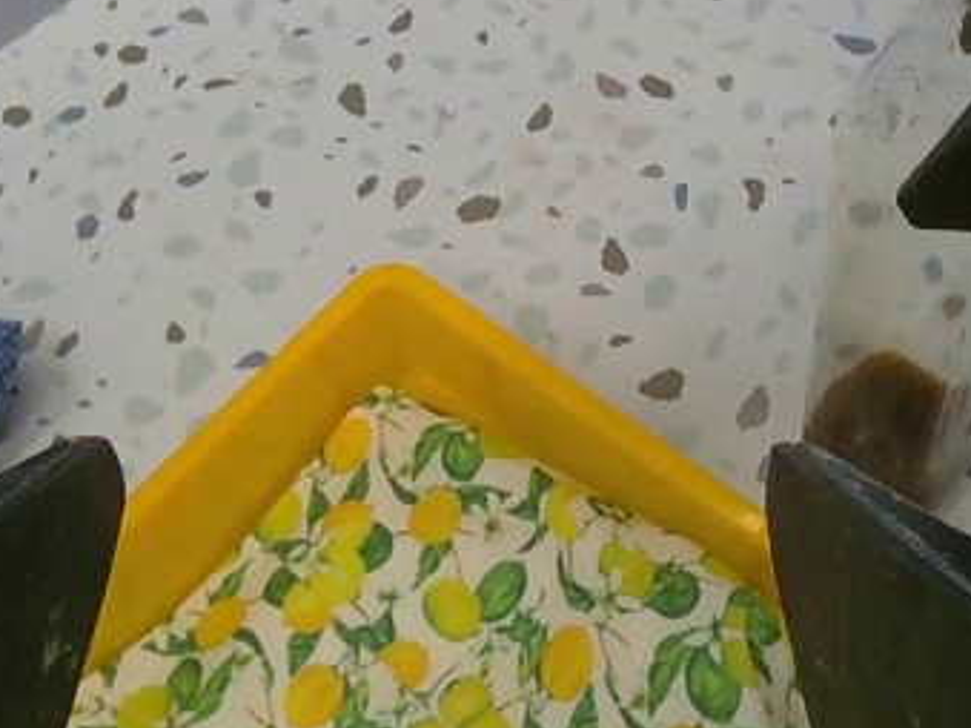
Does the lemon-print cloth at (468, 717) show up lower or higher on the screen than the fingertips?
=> Lower
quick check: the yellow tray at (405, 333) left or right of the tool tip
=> Left
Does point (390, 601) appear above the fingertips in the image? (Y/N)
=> N
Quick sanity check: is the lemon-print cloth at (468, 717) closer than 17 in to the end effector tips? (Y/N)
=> Y
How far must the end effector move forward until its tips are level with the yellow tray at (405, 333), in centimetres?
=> ~20.5 cm
